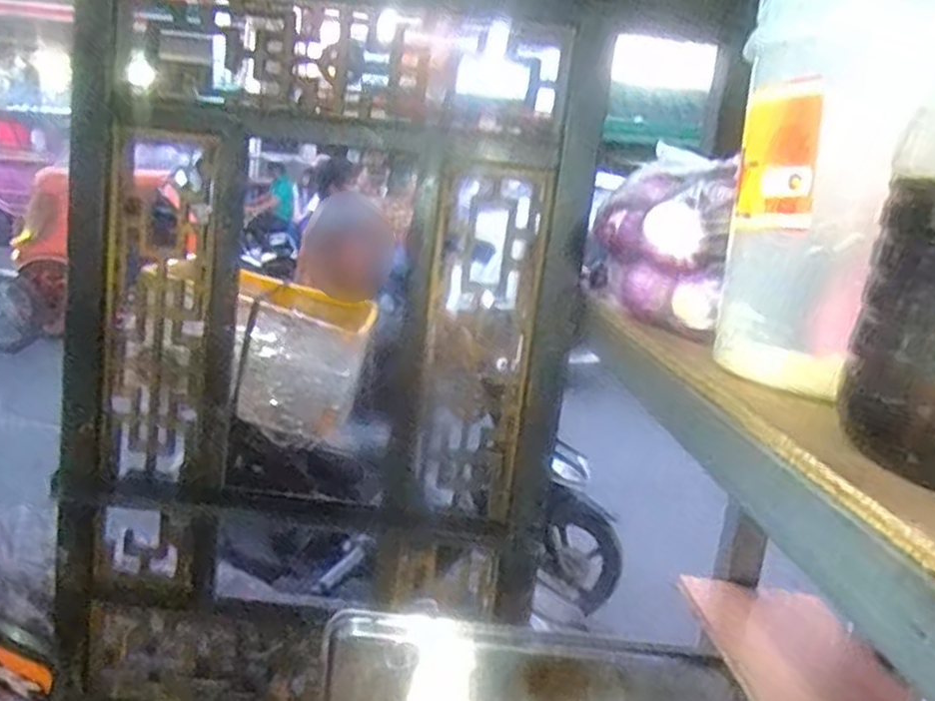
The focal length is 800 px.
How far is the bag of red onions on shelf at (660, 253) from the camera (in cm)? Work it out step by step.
Endpoints: (679, 148), (643, 322)
Actual span ≈ 14.0 cm
Span in the image = √((679 − 643)² + (322 − 148)²) = 178 px
Distance = focal length × actual span / span in the image = 800 × 14.0 / 178 = 62.9 cm
